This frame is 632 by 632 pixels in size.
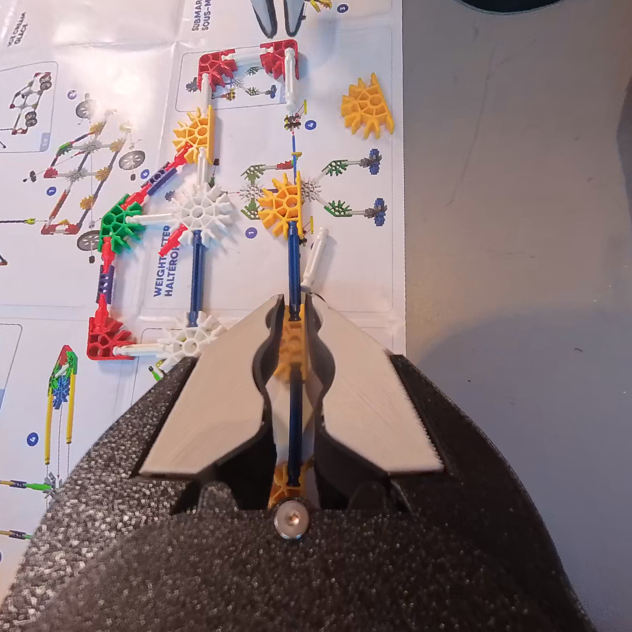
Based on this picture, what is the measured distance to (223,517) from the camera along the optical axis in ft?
0.16

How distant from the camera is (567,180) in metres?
0.16

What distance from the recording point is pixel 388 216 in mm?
163

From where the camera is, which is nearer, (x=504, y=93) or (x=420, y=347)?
(x=420, y=347)

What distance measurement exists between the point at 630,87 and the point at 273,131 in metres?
0.19

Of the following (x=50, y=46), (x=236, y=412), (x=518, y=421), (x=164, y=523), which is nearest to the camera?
(x=164, y=523)

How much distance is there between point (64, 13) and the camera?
221 millimetres

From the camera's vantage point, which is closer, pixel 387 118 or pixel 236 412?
pixel 236 412

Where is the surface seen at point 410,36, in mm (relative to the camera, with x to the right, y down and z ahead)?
(55, -164, 188)

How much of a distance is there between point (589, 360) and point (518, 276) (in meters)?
0.05

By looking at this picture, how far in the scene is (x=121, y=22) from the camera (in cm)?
21.4

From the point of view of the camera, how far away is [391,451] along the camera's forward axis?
0.07 m

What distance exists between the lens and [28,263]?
17.5 centimetres

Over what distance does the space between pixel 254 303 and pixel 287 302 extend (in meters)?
0.02

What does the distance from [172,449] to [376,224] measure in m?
0.14

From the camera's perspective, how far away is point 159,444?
2.58 inches

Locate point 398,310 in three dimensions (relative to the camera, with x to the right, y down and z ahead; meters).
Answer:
(0.041, -0.002, 0.150)

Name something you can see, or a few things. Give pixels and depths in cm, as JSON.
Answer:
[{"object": "loose short white rod", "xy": [315, 257], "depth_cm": 15.5}, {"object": "dark blue rod", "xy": [294, 267], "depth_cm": 15.4}, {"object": "grey worktop", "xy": [522, 244], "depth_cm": 15.2}, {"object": "yellow half-round connector", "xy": [291, 344], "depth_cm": 14.6}]
